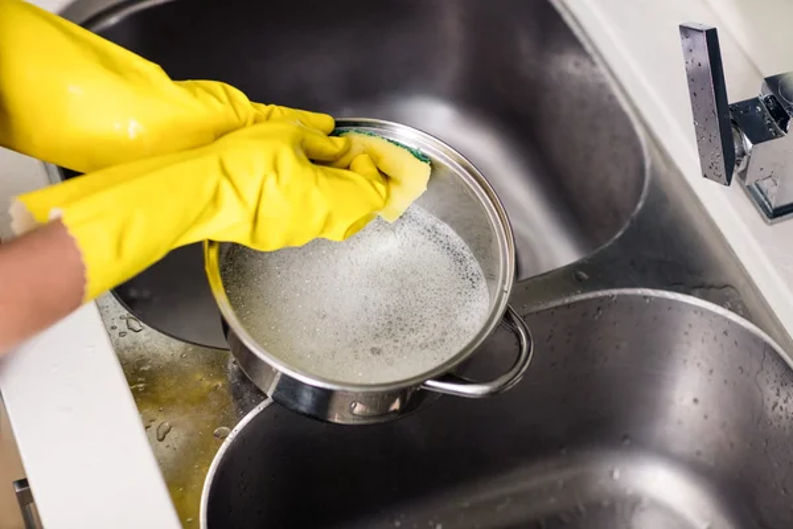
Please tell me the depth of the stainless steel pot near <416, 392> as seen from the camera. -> Approx. 37.2in
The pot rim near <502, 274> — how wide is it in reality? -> Approx. 9.2in
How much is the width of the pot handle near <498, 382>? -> Approx. 2.9in
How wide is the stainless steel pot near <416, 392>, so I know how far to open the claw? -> Approx. 9.3in
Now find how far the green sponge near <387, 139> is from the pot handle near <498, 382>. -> Approx. 9.6in
